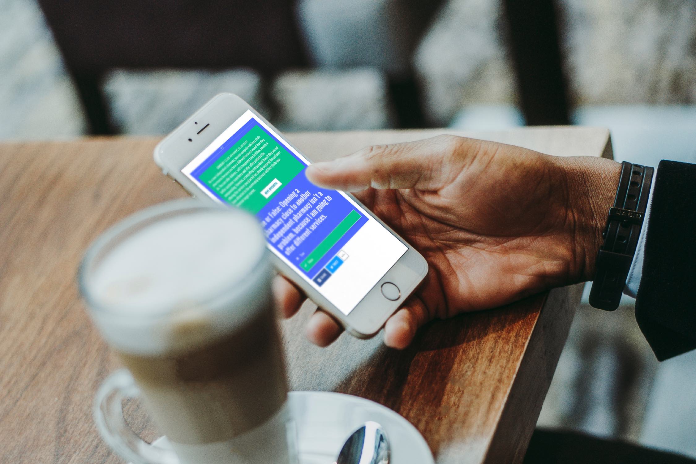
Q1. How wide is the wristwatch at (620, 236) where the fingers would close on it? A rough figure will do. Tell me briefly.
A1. My estimate is 16 mm.

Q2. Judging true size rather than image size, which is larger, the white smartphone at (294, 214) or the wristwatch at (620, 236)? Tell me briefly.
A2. Probably the white smartphone.

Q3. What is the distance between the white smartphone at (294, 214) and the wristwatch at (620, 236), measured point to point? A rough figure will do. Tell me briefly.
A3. Straight line: 153 mm.

